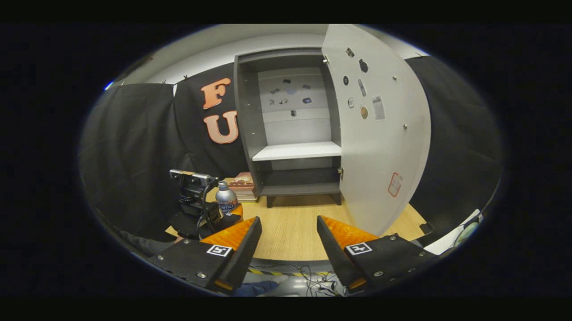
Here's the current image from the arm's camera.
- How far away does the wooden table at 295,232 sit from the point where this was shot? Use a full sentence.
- In this image, the depth of the wooden table at 295,232 is roughly 47.2 cm.
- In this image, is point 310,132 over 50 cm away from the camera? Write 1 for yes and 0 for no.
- 1
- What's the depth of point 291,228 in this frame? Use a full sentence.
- The z-distance from the camera to point 291,228 is 48.8 cm.
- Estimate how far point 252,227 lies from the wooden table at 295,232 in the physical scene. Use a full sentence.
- The estimated distance from point 252,227 to the wooden table at 295,232 is 41.4 cm.
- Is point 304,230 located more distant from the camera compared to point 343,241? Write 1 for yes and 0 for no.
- 1
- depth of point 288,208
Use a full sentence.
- Judging by eye, point 288,208 is 59.9 cm from the camera.
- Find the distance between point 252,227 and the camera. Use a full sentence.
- From the viewpoint of this photo, point 252,227 is 11.9 cm away.
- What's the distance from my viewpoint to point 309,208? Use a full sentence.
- Point 309,208 appears at a camera distance of 57.0 cm.
